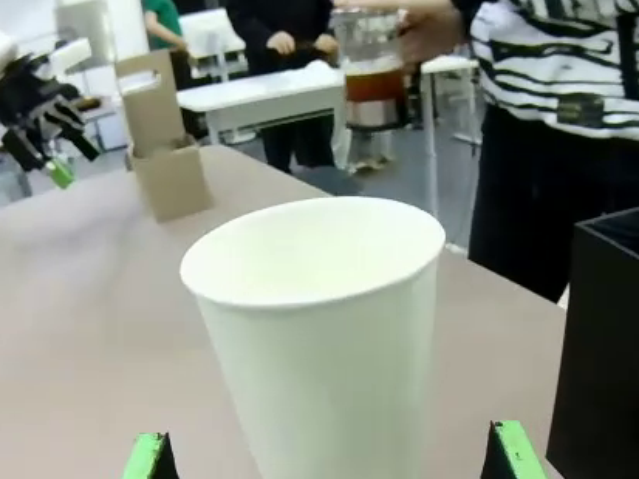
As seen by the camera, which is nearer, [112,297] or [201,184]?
[112,297]

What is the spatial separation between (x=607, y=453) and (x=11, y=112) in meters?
0.69

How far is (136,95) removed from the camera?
0.77m

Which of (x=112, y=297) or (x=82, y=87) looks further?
(x=82, y=87)

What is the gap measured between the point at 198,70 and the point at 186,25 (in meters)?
0.45

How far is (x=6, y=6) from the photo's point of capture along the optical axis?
17.536 feet

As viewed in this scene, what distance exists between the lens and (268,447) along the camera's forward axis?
0.623 feet

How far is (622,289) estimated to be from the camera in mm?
206

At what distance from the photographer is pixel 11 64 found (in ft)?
2.00

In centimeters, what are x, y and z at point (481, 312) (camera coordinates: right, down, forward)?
(13.0, 5.7, 43.5)

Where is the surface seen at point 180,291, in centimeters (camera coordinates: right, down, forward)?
(-13.7, 5.0, 54.0)

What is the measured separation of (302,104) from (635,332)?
1813mm

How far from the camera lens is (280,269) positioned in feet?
0.71

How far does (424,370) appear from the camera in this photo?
189 millimetres

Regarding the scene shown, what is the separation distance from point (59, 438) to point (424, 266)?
31.4 cm

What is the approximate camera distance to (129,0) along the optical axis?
19.680 ft

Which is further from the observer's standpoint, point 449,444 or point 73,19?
point 73,19

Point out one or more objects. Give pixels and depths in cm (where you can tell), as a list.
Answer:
- white cup (322,362): 16.3 cm
- carrier (163,144)
- table (36,362): 45.0 cm
